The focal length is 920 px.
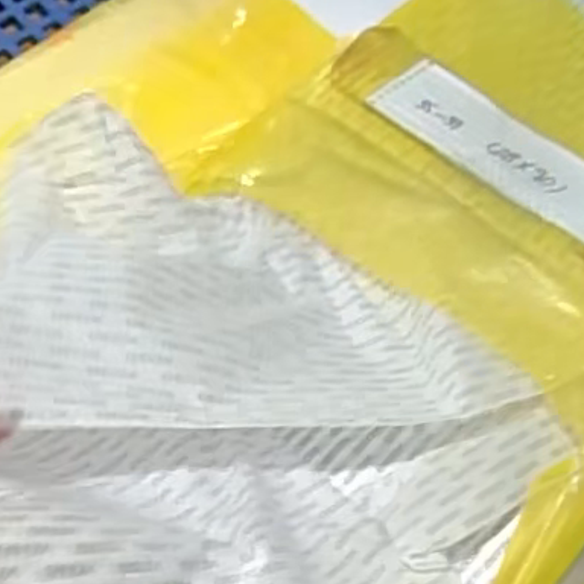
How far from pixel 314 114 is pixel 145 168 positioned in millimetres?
122

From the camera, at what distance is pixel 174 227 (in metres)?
0.501

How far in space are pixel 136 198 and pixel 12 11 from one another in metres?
0.463

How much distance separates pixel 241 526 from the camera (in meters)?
0.378

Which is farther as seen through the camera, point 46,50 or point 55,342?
point 46,50

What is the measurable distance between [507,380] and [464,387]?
2.6 cm

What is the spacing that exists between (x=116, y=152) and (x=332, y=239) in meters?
0.128

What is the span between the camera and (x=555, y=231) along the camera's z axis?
19.78 inches

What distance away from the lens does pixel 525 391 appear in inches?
17.49

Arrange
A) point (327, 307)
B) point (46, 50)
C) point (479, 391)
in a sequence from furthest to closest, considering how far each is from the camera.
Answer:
point (46, 50) → point (327, 307) → point (479, 391)

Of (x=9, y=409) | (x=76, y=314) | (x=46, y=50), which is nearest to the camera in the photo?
(x=9, y=409)

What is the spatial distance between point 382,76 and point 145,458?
0.975 feet

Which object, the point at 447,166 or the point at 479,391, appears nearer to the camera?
the point at 479,391

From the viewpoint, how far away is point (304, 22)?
72.1 cm

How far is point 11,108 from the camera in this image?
2.201 ft

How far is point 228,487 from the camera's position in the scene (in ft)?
1.357

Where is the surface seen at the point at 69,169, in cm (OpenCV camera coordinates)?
(-11.9, -6.5, 50.7)

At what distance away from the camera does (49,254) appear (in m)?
0.416

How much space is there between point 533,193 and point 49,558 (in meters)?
0.345

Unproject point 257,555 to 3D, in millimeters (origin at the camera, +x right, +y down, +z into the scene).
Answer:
(-14, 105, 360)

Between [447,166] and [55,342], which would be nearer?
[55,342]

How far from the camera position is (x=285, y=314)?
0.474 meters

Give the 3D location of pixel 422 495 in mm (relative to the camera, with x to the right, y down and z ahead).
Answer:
(60, 93, 415)
